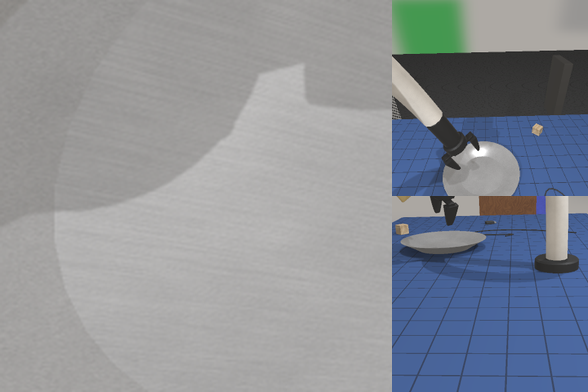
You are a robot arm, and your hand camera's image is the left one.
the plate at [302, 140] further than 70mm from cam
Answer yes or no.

yes

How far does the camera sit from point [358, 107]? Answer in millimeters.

approx. 168mm

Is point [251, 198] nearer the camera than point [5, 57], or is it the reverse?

point [5, 57]

